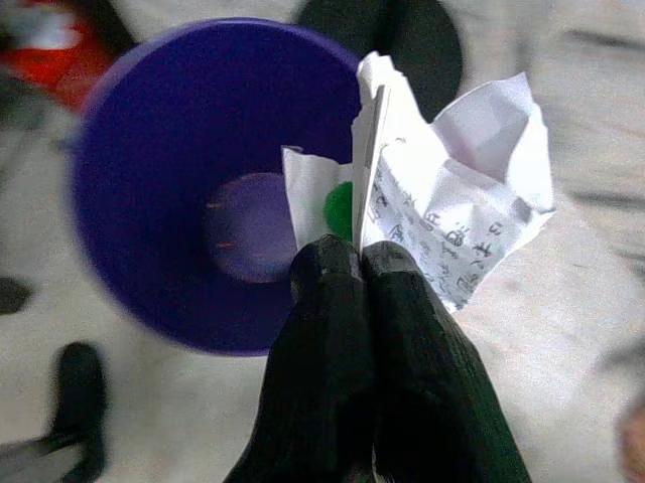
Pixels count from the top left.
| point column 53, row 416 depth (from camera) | 55.7 centimetres |
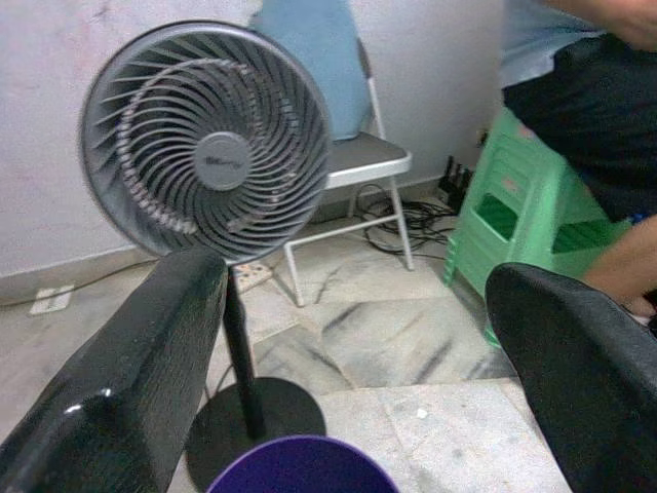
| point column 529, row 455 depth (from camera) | 88.4 centimetres |
